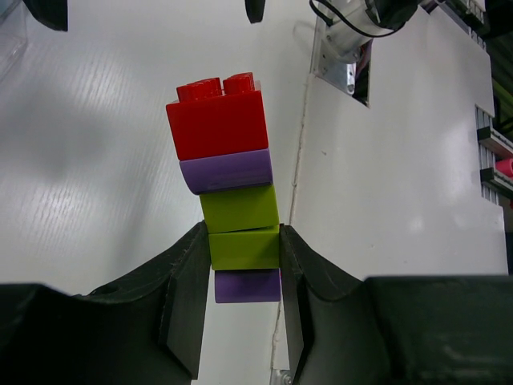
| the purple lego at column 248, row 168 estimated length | 31 mm. |
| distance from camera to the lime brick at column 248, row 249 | 138 mm. |
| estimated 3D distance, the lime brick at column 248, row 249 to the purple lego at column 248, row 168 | 43 mm. |
